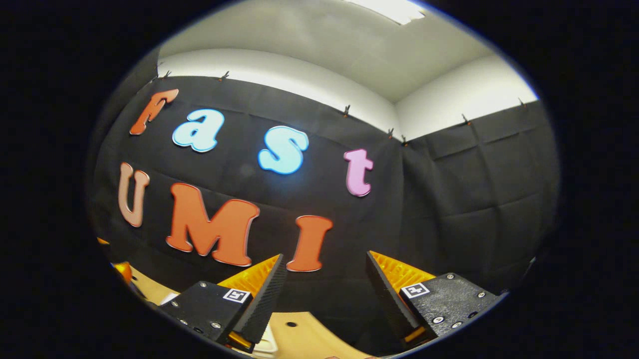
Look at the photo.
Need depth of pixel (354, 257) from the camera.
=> 72.7 centimeters
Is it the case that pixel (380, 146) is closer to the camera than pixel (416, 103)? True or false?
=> true
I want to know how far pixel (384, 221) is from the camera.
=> 83.7 centimeters
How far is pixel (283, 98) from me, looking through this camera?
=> 70.1 centimeters
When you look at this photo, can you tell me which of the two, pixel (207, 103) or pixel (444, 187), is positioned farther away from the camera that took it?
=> pixel (444, 187)
